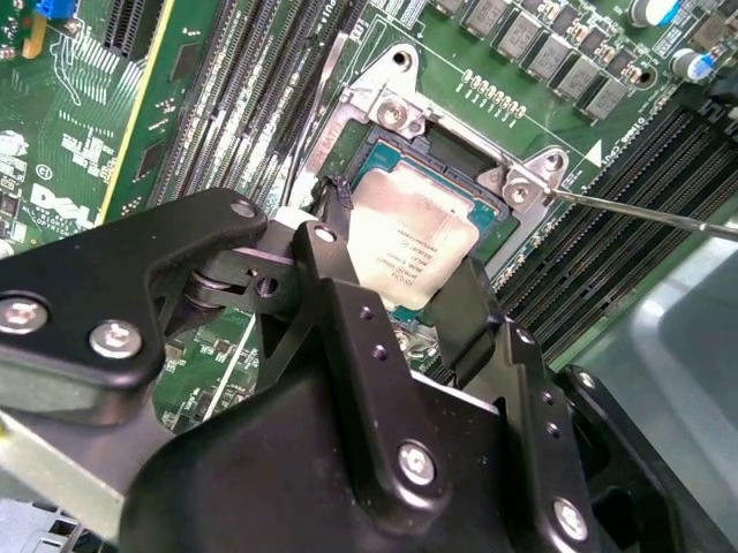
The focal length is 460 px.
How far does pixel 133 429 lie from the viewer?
0.210ft

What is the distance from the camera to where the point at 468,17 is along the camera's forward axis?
118 millimetres

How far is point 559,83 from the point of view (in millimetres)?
126

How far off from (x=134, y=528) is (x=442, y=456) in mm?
41

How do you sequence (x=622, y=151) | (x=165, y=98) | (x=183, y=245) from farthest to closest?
(x=622, y=151) → (x=165, y=98) → (x=183, y=245)

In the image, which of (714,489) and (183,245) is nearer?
(183,245)

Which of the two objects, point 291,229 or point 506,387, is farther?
point 291,229

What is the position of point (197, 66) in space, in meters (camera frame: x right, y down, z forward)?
(-0.048, -0.058, 0.127)

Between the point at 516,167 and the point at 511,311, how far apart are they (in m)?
0.057

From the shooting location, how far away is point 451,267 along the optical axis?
0.503ft

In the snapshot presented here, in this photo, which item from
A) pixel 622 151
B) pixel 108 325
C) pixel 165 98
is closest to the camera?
pixel 108 325

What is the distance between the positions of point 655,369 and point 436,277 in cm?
8.1

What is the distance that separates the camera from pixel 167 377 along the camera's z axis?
0.649 ft

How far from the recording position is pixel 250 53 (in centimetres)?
12.8

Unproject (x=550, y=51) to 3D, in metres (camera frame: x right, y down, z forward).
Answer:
(0.049, -0.060, 0.122)

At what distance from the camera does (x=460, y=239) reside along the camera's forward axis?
14.8cm

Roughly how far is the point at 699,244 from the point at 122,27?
0.626 ft

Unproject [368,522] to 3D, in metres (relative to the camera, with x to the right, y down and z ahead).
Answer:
(0.000, 0.033, 0.061)

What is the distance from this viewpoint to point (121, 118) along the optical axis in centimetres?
14.0

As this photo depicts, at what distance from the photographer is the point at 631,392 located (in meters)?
0.157

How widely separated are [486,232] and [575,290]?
1.70 inches

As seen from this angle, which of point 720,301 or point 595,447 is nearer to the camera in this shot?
point 595,447

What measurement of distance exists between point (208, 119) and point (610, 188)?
128mm
